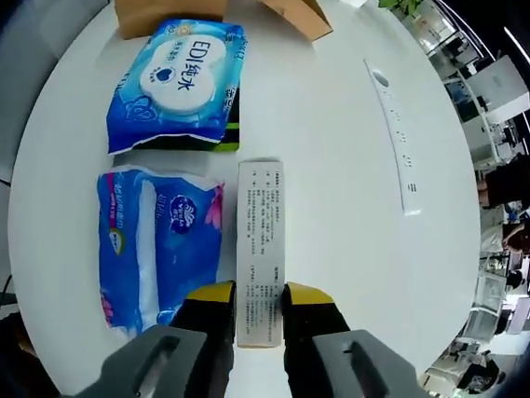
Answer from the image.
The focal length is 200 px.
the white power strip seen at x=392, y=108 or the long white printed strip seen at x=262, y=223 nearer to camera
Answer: long white printed strip
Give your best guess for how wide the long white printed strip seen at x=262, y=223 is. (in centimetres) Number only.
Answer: 2.8
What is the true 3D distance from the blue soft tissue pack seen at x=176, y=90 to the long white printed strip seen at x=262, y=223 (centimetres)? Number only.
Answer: 12.7
